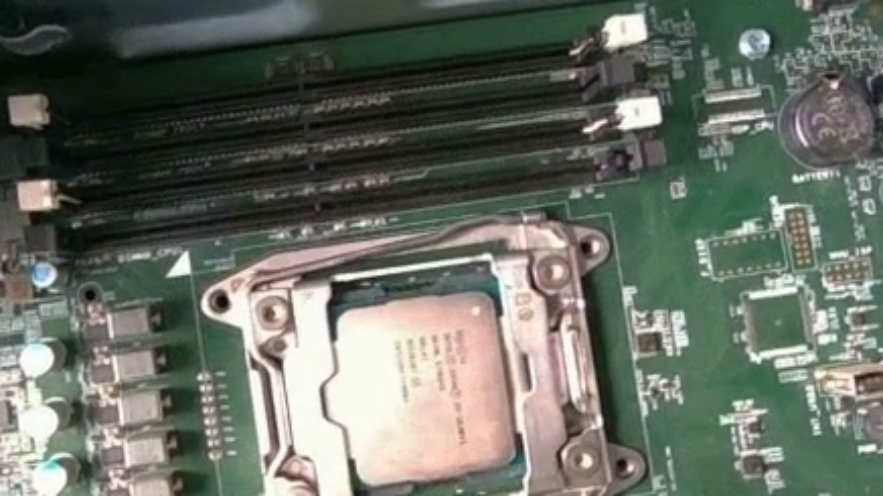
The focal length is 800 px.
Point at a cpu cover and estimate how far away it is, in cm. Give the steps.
Position in the image: (559, 375)
Endpoints: (254, 413), (592, 361)
Span in the image = sqrt((592 - 254)**2 + (413 - 361)**2) = 342 px
Physical span ~ 8.3 cm
Depth = focal length * physical span / span in the image = 800 * 8.3 / 342 = 19.4 cm
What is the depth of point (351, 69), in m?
0.203
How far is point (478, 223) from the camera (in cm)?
20.1
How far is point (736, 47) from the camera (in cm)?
20.9
